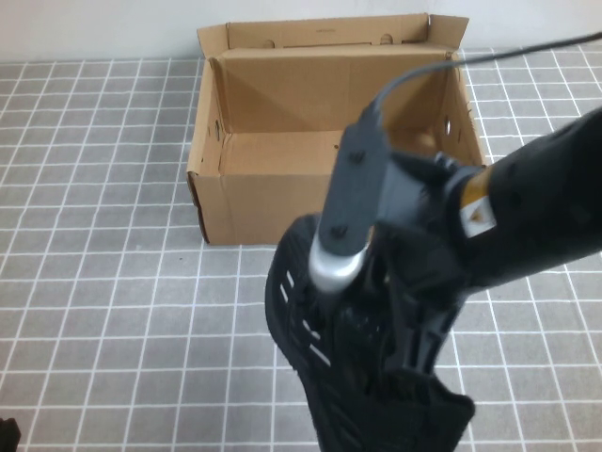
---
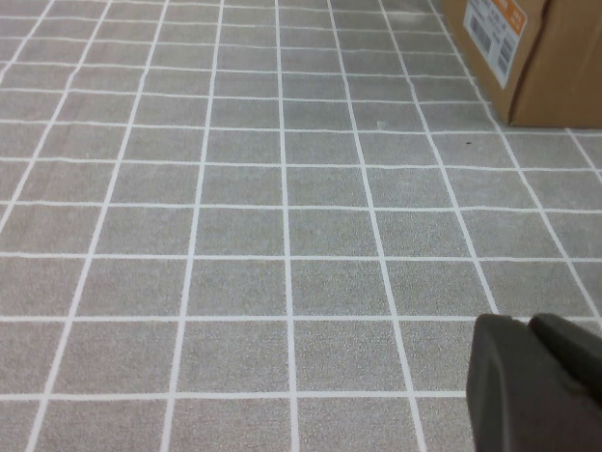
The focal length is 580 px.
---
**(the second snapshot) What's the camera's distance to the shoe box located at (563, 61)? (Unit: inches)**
14.5 inches

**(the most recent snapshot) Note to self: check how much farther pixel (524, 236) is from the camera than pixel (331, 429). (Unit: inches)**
3.6 inches

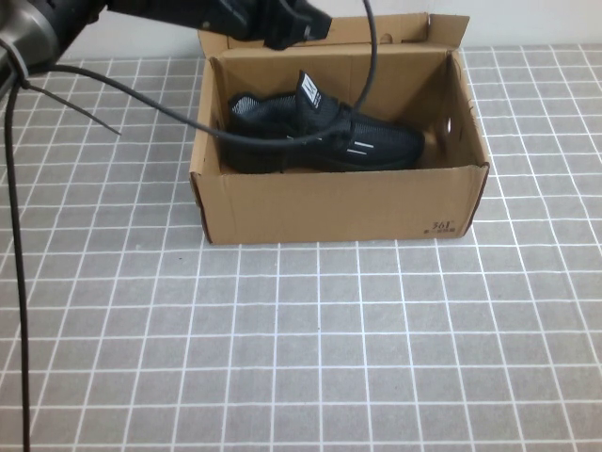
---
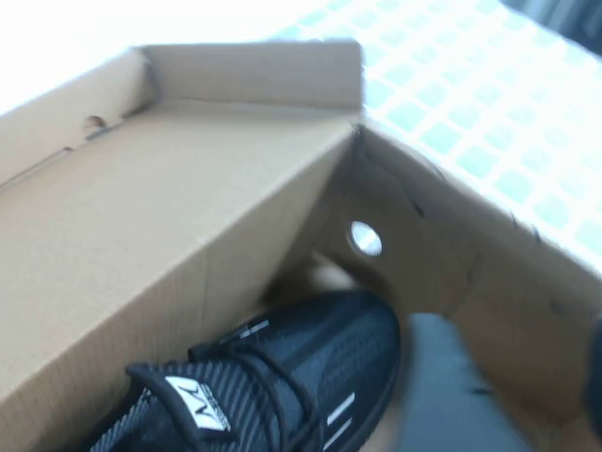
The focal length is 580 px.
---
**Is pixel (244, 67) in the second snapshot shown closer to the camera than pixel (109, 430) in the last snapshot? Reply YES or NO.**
NO

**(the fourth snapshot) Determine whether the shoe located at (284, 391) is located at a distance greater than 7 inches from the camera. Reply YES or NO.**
YES

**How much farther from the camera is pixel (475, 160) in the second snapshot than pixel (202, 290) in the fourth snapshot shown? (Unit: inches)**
2.6 inches

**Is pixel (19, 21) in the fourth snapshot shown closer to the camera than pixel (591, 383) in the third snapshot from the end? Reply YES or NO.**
NO

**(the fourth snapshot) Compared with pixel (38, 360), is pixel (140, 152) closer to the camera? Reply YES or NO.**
NO

